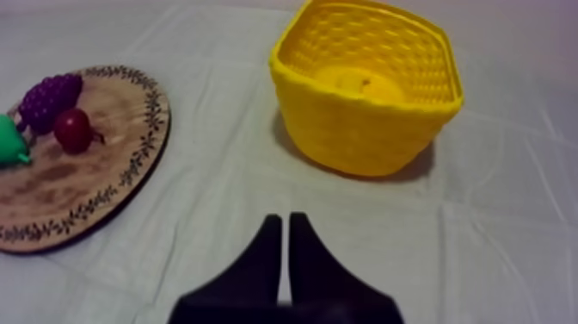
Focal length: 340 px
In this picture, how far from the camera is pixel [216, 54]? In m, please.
Around 0.469 m.
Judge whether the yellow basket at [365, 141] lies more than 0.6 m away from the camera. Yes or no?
No.
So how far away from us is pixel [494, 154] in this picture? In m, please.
Around 0.382 m.
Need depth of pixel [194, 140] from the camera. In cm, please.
Around 35.6 cm.
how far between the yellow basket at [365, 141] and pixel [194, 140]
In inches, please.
Around 7.3 in.
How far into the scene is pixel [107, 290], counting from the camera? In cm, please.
Around 23.6 cm.
